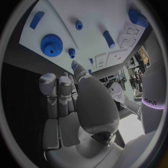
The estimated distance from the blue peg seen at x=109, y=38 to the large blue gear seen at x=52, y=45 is 12.9 centimeters.
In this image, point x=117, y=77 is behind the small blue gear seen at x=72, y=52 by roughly 110.1 centimeters.
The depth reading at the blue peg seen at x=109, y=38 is 7.7 centimeters.
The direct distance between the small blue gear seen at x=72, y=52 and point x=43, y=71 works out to 17.9 centimeters.
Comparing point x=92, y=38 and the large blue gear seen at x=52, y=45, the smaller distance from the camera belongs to the large blue gear seen at x=52, y=45.
